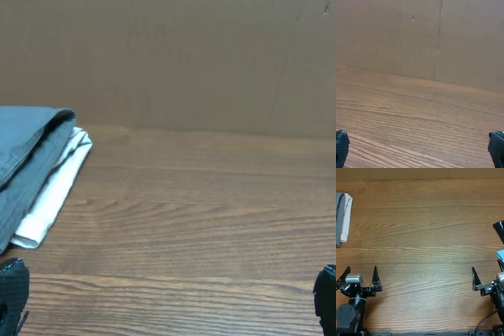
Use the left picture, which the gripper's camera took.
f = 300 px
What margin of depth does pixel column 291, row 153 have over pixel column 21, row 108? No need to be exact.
~0.11m.
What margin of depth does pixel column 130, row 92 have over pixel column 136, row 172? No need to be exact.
~0.11m.
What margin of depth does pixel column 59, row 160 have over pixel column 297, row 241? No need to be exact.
~0.07m.
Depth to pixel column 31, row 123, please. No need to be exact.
~0.40m.
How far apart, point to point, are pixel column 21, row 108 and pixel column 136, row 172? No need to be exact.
~0.19m.
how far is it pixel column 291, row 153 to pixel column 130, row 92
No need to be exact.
~0.32m.
